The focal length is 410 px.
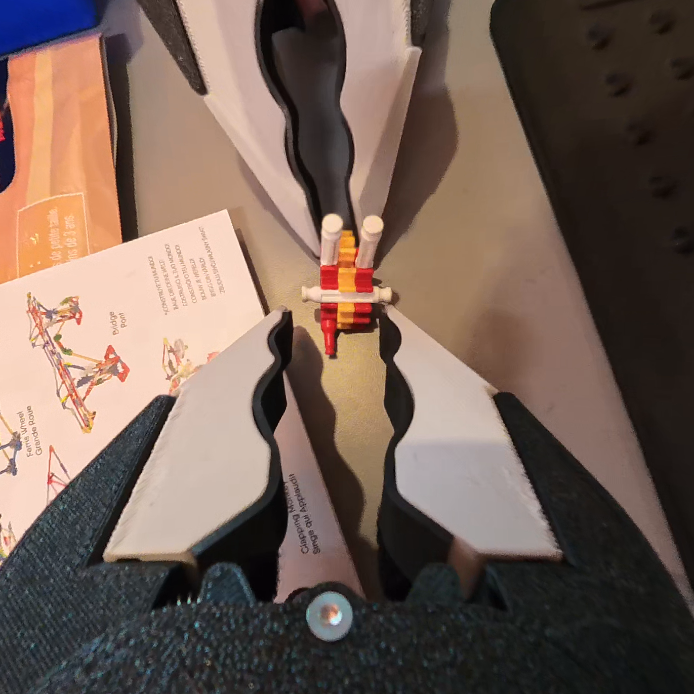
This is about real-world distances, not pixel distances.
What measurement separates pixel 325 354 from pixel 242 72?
0.096 meters

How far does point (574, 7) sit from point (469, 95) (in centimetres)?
4.6

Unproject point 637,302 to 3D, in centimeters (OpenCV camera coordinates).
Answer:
(10.0, -1.5, 14.4)

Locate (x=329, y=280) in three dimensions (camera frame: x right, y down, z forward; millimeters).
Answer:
(-7, -23, 145)

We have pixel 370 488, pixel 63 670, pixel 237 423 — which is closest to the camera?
pixel 63 670

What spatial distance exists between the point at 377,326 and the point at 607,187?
96 mm

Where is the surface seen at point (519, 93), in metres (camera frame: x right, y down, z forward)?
(0.071, -0.105, 0.174)

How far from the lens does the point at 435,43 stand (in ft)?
0.618

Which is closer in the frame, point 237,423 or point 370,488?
point 237,423

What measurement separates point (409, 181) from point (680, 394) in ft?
0.412

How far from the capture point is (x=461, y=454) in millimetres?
79

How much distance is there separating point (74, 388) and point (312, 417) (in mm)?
90

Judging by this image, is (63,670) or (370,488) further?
(370,488)

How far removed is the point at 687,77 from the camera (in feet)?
0.508

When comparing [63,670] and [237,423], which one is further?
[237,423]

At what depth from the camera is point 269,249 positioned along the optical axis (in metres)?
0.174

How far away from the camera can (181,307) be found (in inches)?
6.23

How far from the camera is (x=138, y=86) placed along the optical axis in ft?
0.648

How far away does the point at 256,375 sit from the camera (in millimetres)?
99

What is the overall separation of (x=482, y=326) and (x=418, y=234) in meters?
0.046

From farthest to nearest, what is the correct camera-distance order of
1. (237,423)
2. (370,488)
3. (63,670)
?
(370,488)
(237,423)
(63,670)

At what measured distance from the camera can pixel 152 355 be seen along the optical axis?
154 mm

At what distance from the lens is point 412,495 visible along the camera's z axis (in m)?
0.071
